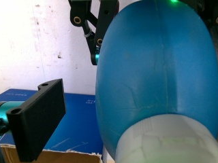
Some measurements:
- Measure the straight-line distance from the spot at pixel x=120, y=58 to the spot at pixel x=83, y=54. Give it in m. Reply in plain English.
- The segment joining the spot at pixel x=120, y=58 and the spot at pixel x=83, y=54 has a length of 0.259 metres.
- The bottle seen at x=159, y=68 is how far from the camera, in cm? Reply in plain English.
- Relative to the camera, the bottle seen at x=159, y=68 sits at a depth of 4.8 centimetres.
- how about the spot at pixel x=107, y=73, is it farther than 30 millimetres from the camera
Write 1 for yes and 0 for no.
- 1
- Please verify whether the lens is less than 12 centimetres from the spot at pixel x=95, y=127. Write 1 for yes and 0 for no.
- 0
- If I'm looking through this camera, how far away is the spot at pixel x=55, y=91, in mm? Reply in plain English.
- In camera coordinates, the spot at pixel x=55, y=91 has a depth of 91 millimetres.
